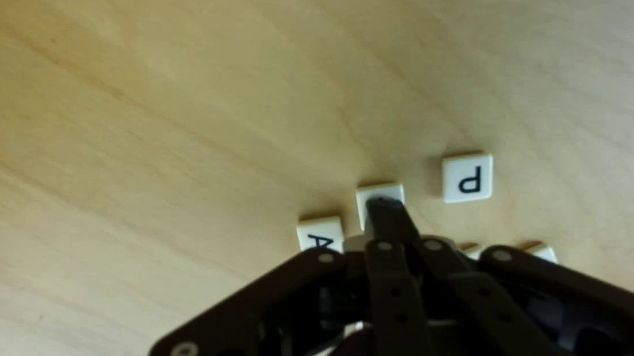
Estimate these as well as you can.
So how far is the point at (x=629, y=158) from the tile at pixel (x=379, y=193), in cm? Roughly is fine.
Just about 10 cm.
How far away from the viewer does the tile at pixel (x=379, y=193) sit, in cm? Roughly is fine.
Its depth is about 17 cm.
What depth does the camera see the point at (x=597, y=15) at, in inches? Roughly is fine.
6 in or so.
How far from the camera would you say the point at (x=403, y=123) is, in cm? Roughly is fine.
Depth: 16 cm.
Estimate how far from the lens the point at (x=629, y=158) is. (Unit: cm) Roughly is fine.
17 cm from the camera.
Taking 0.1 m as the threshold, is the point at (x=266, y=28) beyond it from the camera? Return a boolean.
true
